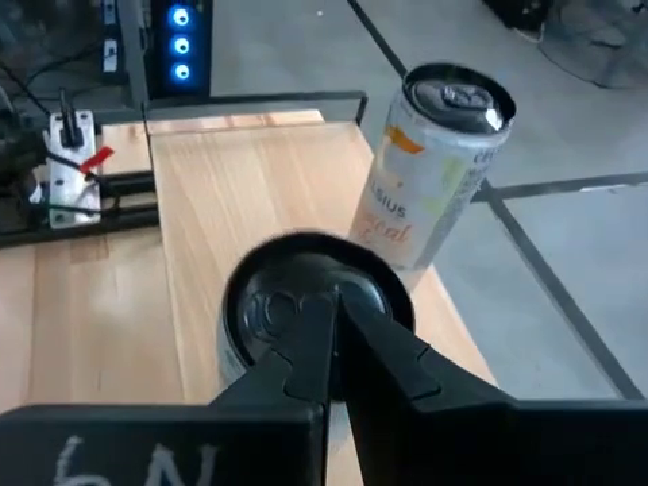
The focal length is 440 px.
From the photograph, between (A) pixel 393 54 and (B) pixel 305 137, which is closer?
(B) pixel 305 137

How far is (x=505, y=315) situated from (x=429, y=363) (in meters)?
1.599

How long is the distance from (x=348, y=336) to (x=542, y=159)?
232.8 cm

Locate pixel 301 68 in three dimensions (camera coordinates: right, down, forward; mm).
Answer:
(-118, -915, 2282)

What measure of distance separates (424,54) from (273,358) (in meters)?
2.821

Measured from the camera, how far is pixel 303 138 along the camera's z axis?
408mm

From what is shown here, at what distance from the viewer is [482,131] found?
0.196 meters

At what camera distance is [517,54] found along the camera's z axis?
2783mm

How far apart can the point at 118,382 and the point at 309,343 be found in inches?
14.72

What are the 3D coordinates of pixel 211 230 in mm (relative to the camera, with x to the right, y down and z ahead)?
(-85, -10, 326)

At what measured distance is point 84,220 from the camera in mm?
455

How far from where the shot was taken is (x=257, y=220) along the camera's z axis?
340 mm

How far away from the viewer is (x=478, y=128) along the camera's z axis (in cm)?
19.6

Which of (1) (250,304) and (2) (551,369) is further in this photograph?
(2) (551,369)

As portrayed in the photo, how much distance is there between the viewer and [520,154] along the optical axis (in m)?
2.136

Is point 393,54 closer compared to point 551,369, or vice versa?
point 551,369

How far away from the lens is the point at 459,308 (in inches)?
59.69

